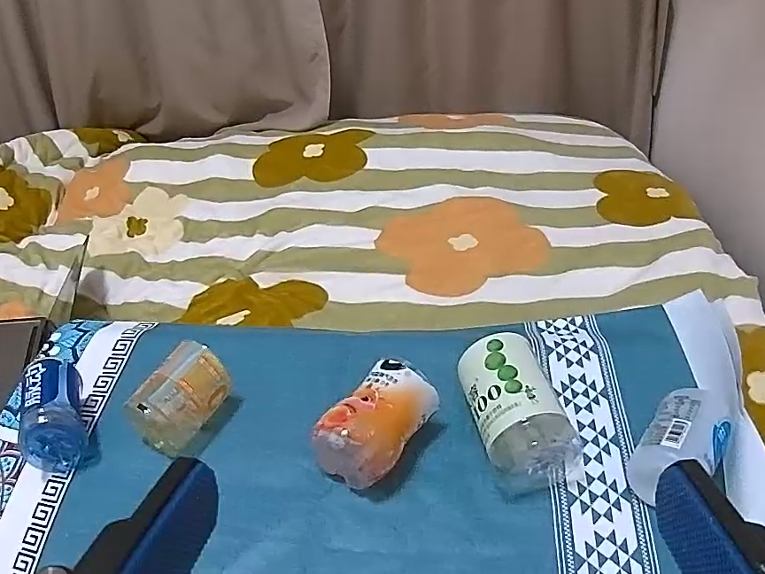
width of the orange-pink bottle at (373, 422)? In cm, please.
5.4 cm

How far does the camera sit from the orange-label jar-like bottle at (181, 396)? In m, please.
0.381 m

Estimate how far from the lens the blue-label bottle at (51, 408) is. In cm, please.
35.8 cm

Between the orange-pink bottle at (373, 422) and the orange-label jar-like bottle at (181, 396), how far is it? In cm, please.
15.4 cm

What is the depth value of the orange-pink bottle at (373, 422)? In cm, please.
35.6 cm

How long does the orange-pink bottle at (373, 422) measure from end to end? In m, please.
0.097 m

